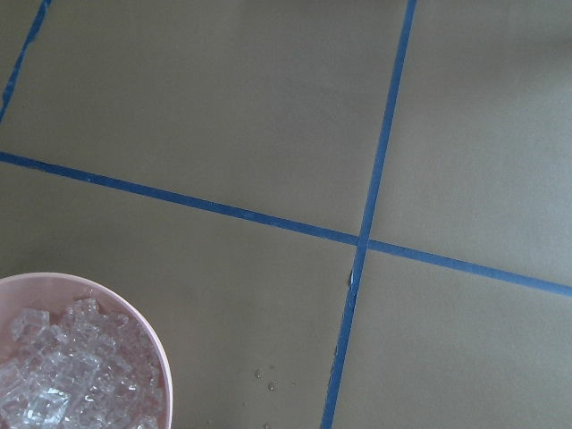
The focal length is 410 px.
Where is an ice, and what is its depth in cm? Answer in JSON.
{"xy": [32, 321], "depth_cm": 36.1}
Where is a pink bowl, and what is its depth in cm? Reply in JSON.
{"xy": [45, 290], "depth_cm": 33.9}
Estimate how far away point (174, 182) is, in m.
0.429
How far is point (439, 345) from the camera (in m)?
0.410
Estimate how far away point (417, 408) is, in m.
0.397
